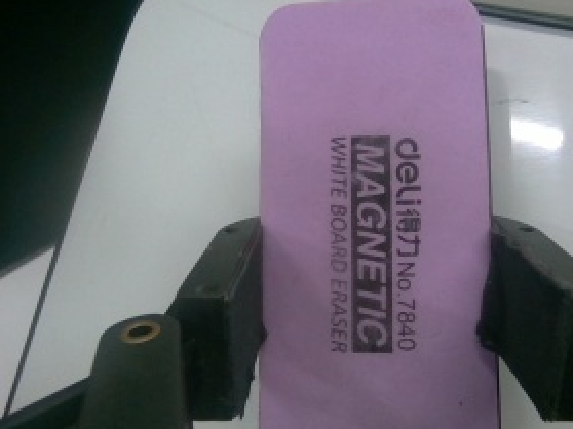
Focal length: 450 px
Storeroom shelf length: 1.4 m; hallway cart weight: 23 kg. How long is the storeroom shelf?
The storeroom shelf is 1.4 m long.

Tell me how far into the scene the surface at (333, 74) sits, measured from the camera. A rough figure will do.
4 inches

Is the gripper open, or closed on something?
closed on an object

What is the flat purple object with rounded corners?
a whiteboard eraser

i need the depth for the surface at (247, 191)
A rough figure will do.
6 inches

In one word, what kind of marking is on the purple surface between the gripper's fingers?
text

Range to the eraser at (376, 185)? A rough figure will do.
4 inches

